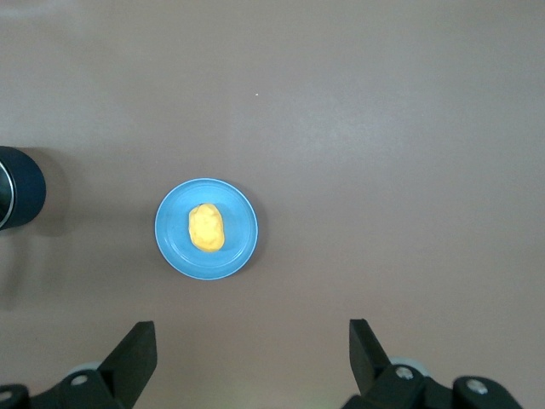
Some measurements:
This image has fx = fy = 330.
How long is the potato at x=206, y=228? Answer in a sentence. Measured along its longest side, the potato at x=206, y=228 is about 3.5 inches.
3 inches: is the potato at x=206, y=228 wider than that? no
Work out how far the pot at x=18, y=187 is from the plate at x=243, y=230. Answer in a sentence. From the pot at x=18, y=187 to the plate at x=243, y=230 it is 15.9 inches.
